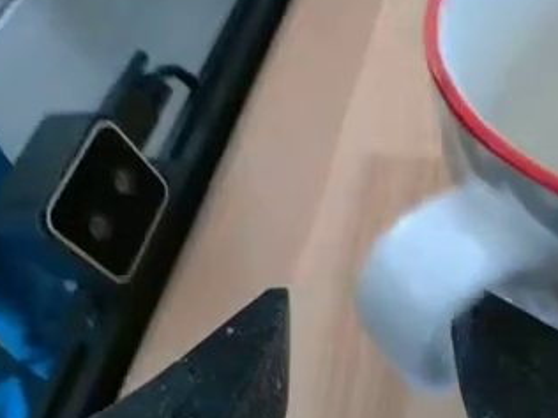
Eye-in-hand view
Q: What depth would a depth sensor at the camera report for the spot at pixel (389, 127)?
a: 4.1 in b: 8.7 in c: 2.0 in
A: b
Q: Compare the depth of the spot at pixel (214, 353) and the spot at pixel (32, 189). Which is farther?
a: the spot at pixel (214, 353) b: the spot at pixel (32, 189)
A: b
Q: please estimate depth for the spot at pixel (392, 76)
a: 5.7 in b: 9.2 in
A: b
Q: Give me the range from the camera to the spot at pixel (119, 231).
a: 7.7 in b: 5.0 in c: 3.2 in d: 11.9 in
A: a
Q: Could you tell me how far apart the spot at pixel (389, 127) and the spot at pixel (392, 76) really are?
a: 1.1 in b: 2.2 in
A: a
